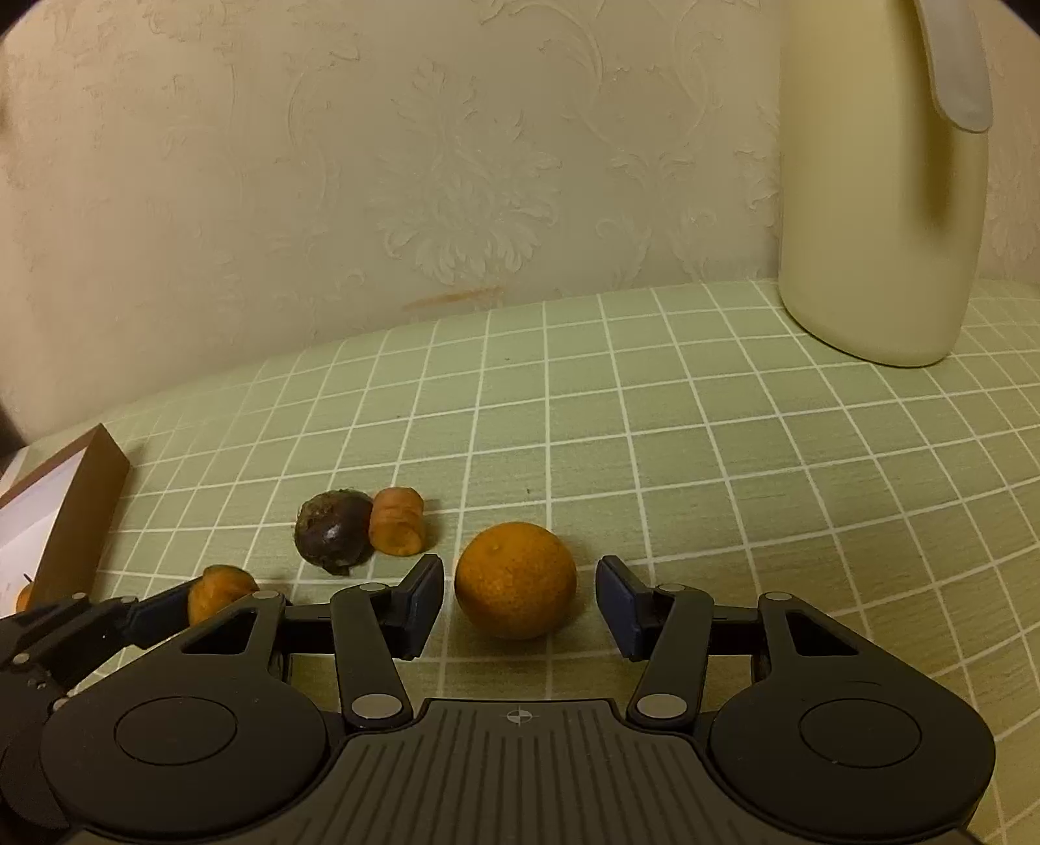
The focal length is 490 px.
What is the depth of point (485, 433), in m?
0.239
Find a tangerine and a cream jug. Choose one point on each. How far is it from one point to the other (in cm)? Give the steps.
Tangerine: pixel (516, 580), depth ≈ 14.2 cm
Cream jug: pixel (878, 195), depth ≈ 16.0 cm
Offset in the image plane ≈ 23.2 cm
Depth offset = 16.0 − 14.2 = 1.8 cm
Distance = √(offset in the image plane² + depth offset²) = √(23.2² + 1.8²) = 23.3 cm
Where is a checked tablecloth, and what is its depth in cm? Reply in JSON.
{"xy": [715, 455], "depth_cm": 20.0}
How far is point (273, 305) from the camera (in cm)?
35.2
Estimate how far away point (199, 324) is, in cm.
35.9
